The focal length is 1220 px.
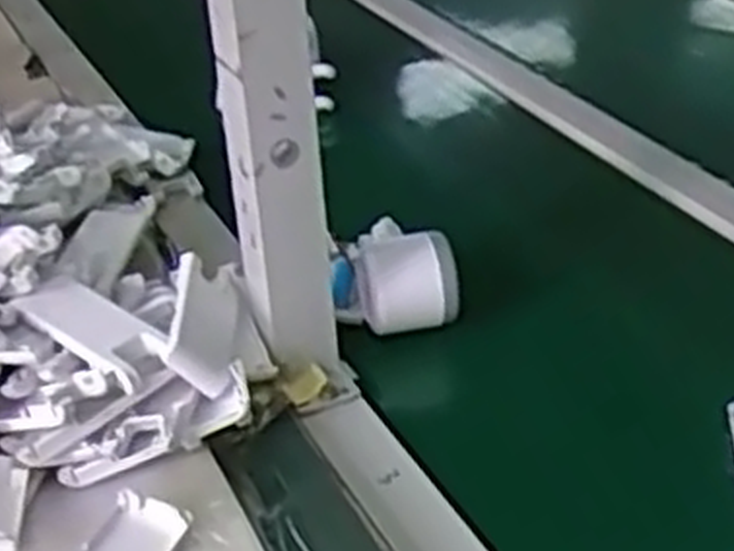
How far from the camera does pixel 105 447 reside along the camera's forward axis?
616 mm

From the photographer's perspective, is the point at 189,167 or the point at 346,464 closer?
the point at 346,464

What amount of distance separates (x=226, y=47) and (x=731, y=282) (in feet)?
1.637

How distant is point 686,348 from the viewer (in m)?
0.977

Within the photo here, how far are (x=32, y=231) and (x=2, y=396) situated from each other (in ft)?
0.294

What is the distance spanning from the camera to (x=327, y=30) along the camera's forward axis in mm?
1038

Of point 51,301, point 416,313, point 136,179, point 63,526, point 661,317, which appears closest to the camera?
point 63,526

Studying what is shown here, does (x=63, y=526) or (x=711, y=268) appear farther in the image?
(x=711, y=268)

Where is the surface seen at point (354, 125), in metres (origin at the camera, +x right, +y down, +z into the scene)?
(-0.011, -0.136, 1.097)

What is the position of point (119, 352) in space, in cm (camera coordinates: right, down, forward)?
(-12.7, 3.9, 63.2)

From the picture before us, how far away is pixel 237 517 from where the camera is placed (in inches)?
24.20

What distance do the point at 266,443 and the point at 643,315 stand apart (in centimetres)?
42.5

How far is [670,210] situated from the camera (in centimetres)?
90.6

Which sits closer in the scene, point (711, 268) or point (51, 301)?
point (51, 301)

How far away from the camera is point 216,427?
0.631 m

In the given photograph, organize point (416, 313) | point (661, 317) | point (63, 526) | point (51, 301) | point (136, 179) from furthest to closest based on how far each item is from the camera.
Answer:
point (661, 317) → point (136, 179) → point (416, 313) → point (51, 301) → point (63, 526)

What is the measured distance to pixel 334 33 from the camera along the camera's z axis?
1.059 m

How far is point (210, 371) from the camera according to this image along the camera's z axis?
25.28 inches

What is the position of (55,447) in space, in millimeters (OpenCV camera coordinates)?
(-153, 85, 607)

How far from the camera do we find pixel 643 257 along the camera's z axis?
3.103ft

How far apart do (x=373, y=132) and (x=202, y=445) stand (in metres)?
0.546

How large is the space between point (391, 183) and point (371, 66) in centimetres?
12.2

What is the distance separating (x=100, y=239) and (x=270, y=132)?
167 mm
